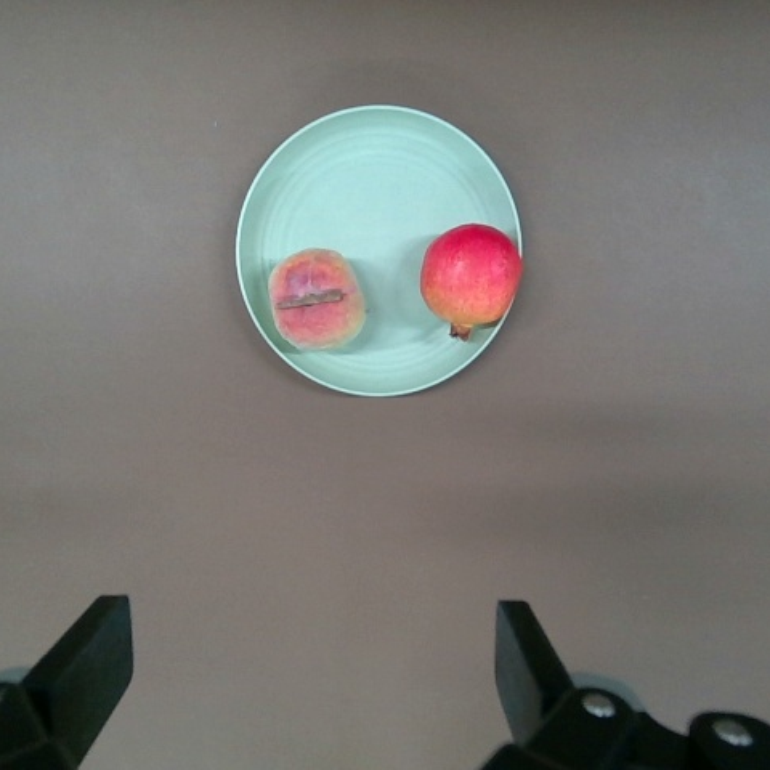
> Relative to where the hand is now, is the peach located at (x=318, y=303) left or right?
left
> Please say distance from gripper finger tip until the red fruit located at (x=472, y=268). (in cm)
33.3
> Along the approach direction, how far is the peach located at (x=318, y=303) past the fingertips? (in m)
0.289
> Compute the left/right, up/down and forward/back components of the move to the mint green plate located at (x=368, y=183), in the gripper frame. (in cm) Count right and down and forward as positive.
[+2.1, -18.4, +35.9]
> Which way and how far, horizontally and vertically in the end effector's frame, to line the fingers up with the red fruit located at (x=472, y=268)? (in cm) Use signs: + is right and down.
[+9.5, -11.2]
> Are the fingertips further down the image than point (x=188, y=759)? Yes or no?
no
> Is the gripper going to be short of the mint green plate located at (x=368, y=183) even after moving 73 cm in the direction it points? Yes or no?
no
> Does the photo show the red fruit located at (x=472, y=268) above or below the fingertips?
above
